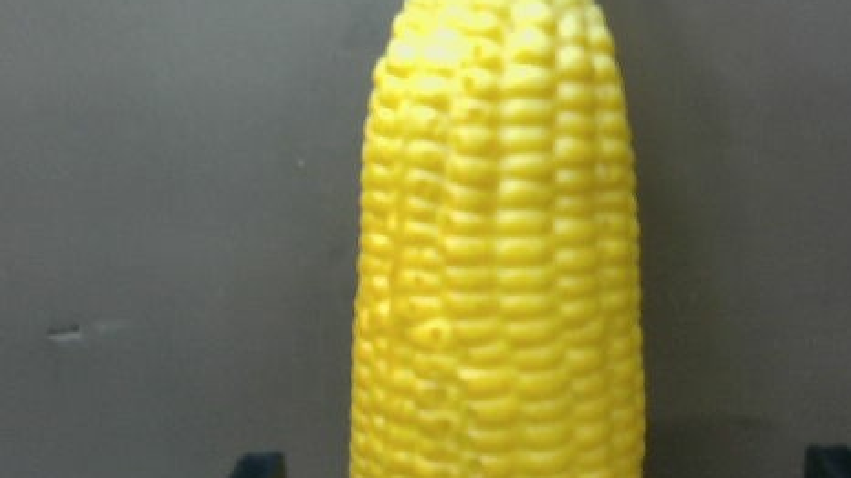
[request] Is moving up or moving down in the wrist cam view what aims the gripper at the corn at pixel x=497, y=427? Answer in JSON.
[reply] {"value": "up"}
[request] What left-right shift would put the TCP in line with the corn? [m] A rough figure will do. Answer in JSON. Count right as positive.
[reply] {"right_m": -0.01}
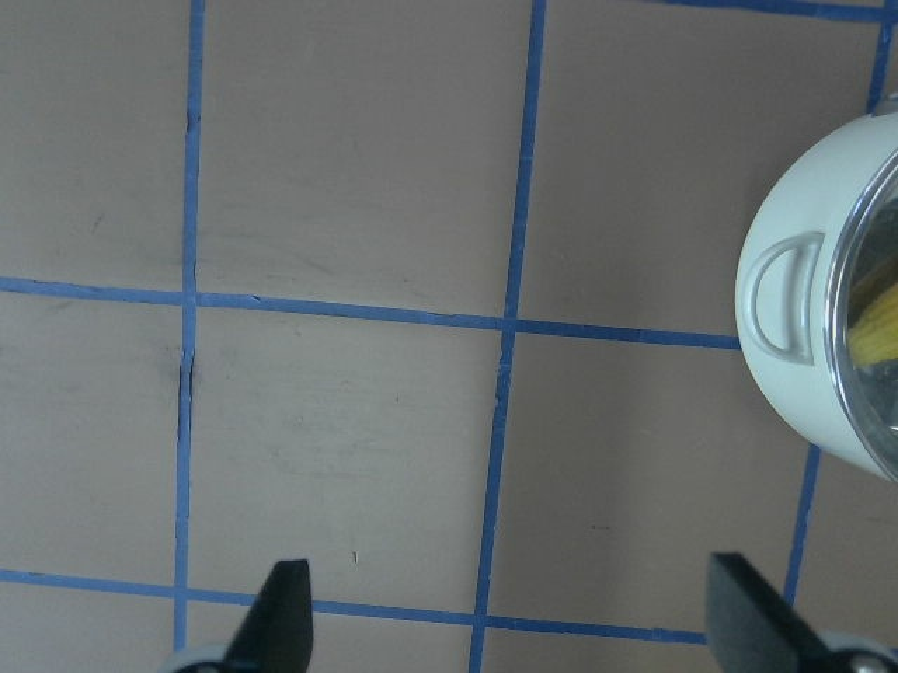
[request] Is moving up or moving down in the wrist cam view what aims the gripper at the corn? Answer in JSON.
[reply] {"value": "up"}
[request] What left-right shift would put the TCP in line with the corn? [m] A rough figure will do. Answer in JSON. Use signs: + is right.
[reply] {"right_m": 0.25}
